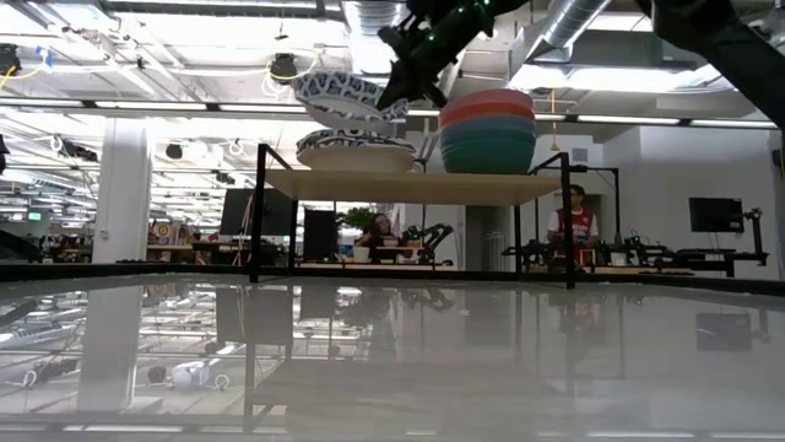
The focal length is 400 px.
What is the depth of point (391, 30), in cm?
57.7
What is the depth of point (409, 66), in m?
0.62
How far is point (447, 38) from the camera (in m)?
0.62
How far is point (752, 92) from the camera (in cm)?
43.6
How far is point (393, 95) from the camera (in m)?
0.65
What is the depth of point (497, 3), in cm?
60.7
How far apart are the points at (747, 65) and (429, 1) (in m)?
0.43
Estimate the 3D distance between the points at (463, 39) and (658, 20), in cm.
25.5
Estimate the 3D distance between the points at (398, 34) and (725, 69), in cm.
39.7
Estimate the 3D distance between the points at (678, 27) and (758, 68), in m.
0.10
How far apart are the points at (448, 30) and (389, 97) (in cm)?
13.4
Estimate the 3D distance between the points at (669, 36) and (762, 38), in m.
0.10
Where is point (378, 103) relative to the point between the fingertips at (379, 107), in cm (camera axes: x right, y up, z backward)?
-0.2, 0.4, 0.6
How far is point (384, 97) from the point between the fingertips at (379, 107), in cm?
2.1
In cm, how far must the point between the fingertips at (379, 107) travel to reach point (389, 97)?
3.0
